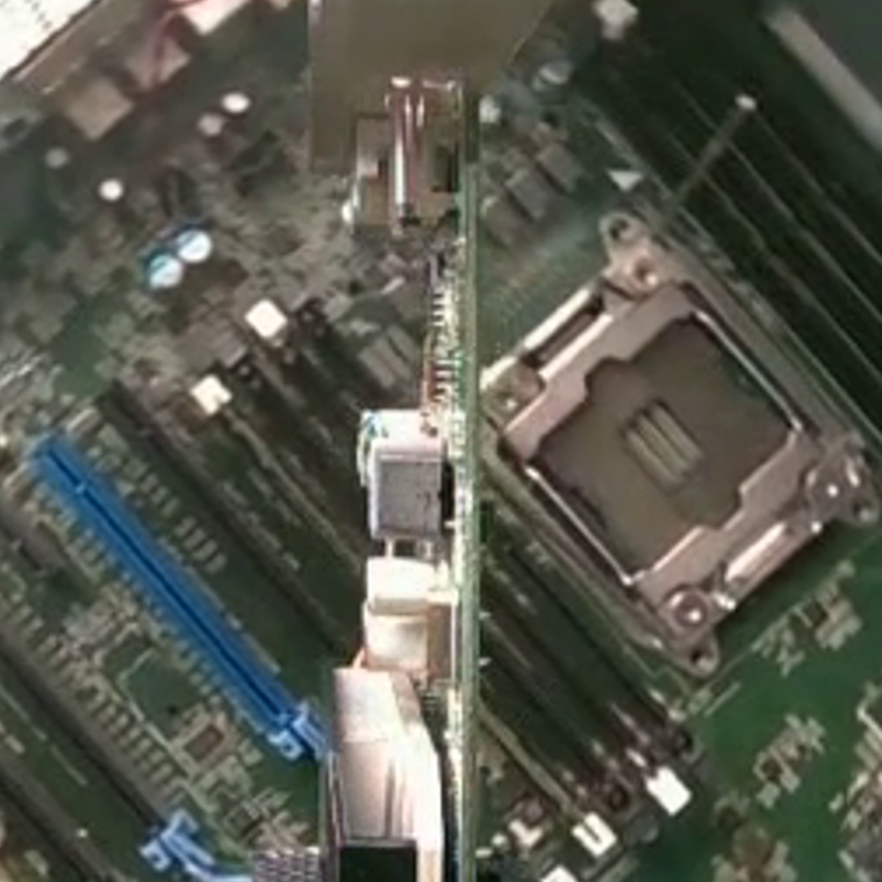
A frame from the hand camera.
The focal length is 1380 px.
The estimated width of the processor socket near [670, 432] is 3.3 in.
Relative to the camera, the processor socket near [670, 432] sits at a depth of 13.6 in.
